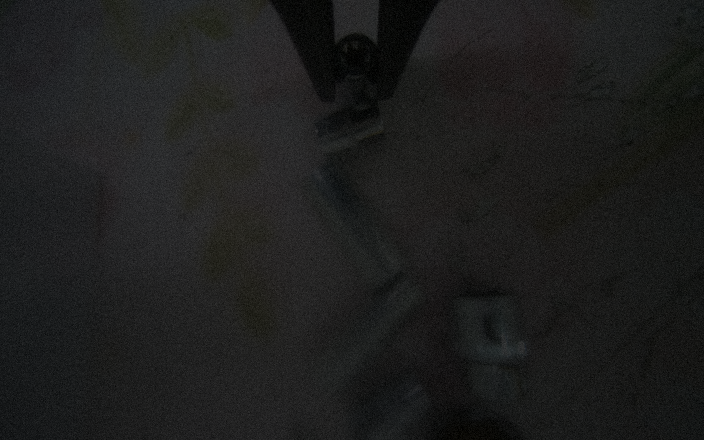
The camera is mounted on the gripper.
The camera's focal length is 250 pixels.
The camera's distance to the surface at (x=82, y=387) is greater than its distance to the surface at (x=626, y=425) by twenty millimetres.
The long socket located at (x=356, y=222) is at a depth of eighty-nine millimetres.
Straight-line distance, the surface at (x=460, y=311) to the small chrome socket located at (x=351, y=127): seventy-two millimetres.
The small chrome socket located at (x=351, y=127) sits ninety-three millimetres from the camera.
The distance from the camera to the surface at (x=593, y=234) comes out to ninety-six millimetres.
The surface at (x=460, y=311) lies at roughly eighty-one millimetres from the camera.
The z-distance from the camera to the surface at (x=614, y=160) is ninety-eight millimetres.
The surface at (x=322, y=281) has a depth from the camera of one hundred five millimetres.
